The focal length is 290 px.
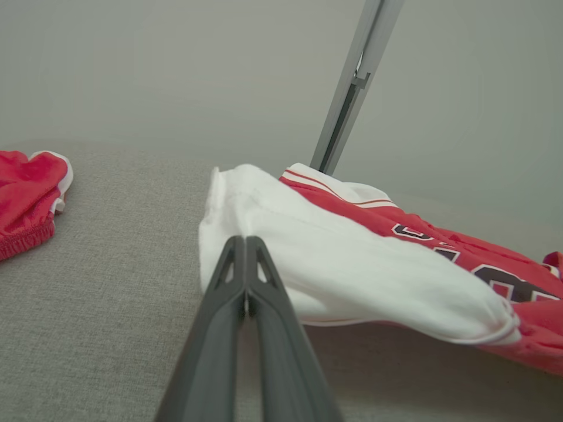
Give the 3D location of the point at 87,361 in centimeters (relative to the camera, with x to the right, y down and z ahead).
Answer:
(-11.8, 9.2, 15.6)

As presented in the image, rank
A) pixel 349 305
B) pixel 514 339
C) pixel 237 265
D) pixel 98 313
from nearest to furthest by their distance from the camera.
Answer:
pixel 237 265 < pixel 349 305 < pixel 514 339 < pixel 98 313

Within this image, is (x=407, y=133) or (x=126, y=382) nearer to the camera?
(x=126, y=382)

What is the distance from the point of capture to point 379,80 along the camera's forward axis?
69.8cm

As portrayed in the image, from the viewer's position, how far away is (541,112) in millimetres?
758

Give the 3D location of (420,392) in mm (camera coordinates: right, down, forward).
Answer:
(98, 128, 201)

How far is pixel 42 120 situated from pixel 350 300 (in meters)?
0.893

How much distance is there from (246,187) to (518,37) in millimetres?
845

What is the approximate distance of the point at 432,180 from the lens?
33.45 inches

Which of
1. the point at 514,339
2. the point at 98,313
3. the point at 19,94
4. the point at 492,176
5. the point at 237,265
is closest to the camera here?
the point at 237,265

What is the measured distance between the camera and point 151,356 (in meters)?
0.169

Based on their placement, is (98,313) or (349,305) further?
(98,313)

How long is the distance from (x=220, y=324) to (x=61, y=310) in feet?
0.585

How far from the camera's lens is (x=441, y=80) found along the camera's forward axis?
0.706m

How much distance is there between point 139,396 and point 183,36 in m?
0.689

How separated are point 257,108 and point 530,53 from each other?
62.7 centimetres

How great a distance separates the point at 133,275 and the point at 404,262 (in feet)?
0.631

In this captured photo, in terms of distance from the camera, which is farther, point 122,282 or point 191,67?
point 191,67

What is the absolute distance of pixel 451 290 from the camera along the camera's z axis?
12.2 centimetres

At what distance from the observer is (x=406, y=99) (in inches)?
28.52

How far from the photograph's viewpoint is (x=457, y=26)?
0.647 meters

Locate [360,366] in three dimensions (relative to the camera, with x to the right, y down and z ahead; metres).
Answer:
(0.057, 0.111, 0.204)

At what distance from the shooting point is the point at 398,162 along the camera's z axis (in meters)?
0.814
